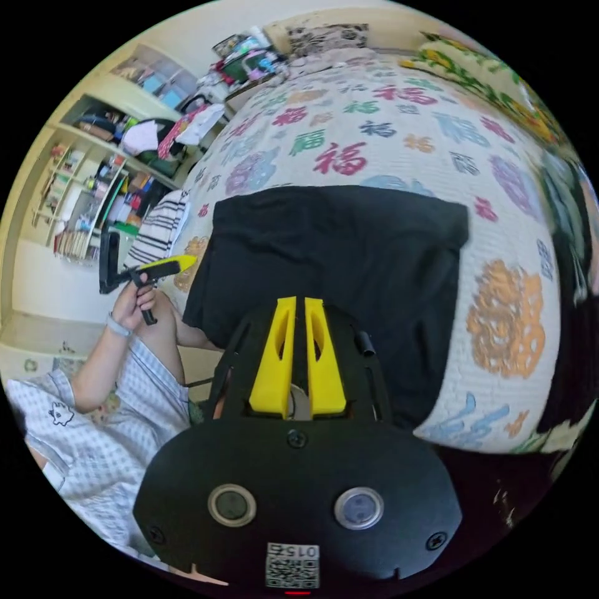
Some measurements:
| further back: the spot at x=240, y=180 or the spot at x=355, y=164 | The spot at x=240, y=180 |
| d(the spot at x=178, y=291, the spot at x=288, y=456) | 0.471 m |
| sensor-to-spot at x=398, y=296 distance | 0.186 m |
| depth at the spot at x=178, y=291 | 0.389 m |
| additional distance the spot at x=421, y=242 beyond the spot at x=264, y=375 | 0.107 m |
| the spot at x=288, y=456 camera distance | 0.040 m |
